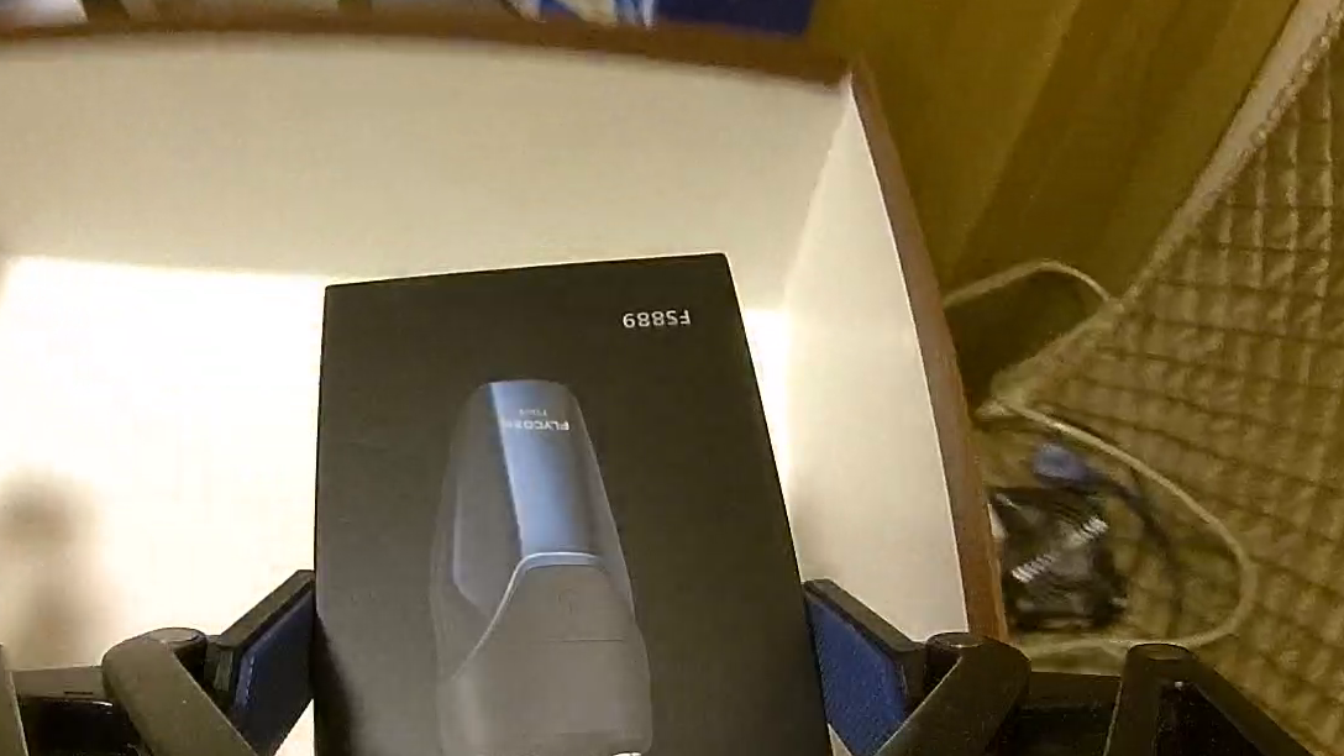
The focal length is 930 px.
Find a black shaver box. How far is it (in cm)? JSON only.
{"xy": [563, 628], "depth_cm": 11.7}
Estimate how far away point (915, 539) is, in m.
0.183
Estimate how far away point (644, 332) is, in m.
0.146
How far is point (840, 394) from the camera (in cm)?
24.6
